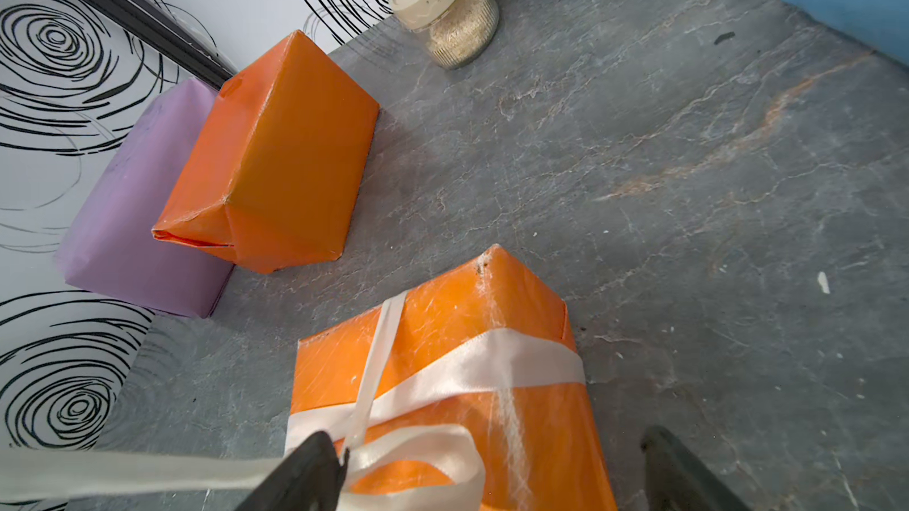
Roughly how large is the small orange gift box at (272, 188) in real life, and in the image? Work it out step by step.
Actual size ≈ 20.6 cm
Edges: (236, 263), (334, 62)
Apparent size = √((334 - 236)² + (263 - 62)²) = 224 px
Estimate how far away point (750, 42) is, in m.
0.221
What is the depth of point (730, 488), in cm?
15.1
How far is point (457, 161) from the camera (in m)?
0.323
